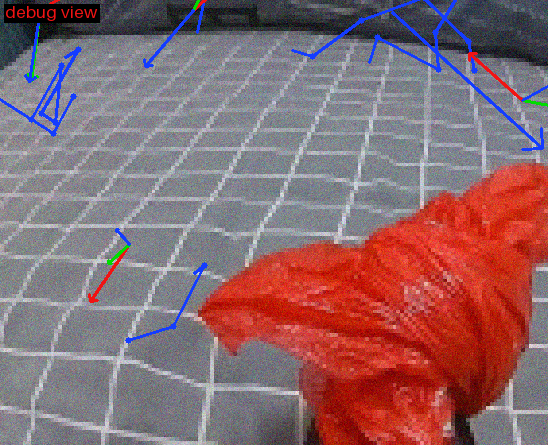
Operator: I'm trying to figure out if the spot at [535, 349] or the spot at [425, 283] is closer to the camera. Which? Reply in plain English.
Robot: The spot at [425, 283] is closest.
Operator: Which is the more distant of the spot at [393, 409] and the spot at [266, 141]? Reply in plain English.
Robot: The spot at [266, 141] sits farther back.
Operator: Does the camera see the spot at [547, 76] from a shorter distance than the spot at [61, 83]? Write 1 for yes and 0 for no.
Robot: 1
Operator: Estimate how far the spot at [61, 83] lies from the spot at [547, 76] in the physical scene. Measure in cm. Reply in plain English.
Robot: Just about 65.3 centimetres.
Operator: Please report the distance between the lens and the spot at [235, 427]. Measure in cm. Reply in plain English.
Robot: Maybe 19.7 centimetres.
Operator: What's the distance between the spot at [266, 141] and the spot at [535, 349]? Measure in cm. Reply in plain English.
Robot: Somewhere around 27.4 centimetres.
